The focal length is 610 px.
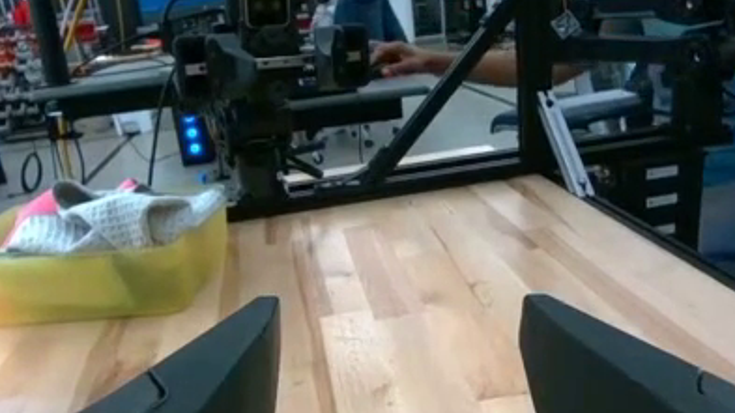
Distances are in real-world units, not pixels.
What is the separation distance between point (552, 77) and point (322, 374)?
0.52 metres

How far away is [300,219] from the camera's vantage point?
0.73 m

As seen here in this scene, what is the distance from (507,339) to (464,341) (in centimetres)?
3.1

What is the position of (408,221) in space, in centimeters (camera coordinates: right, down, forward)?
(4.6, 1.7, 68.7)

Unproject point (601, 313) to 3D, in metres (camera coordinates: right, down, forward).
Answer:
(0.176, 0.081, 0.461)

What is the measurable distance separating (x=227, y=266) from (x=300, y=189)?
196 mm

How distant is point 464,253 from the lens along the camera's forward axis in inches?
23.34

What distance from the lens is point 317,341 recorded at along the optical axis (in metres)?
0.47

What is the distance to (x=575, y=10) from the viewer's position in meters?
0.83

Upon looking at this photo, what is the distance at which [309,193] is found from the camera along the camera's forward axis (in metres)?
0.77

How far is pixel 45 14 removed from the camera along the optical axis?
1.18 m

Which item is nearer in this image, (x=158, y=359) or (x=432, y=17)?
(x=158, y=359)

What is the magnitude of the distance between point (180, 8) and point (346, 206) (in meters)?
0.64

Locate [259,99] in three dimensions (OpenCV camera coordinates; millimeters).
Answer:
(-126, -123, 698)

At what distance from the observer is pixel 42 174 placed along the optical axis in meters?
4.80

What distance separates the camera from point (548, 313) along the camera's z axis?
3.81 inches

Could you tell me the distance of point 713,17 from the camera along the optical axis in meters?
0.76

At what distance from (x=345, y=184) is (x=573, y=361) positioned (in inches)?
27.37

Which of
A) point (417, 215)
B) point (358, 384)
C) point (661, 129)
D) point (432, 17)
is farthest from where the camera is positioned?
point (432, 17)

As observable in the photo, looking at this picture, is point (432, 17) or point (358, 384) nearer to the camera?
point (358, 384)

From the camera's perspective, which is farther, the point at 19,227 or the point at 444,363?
the point at 19,227

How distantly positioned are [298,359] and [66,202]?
11.09 inches

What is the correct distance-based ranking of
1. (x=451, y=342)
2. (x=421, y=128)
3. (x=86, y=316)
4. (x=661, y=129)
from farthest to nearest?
(x=661, y=129) > (x=421, y=128) > (x=86, y=316) > (x=451, y=342)
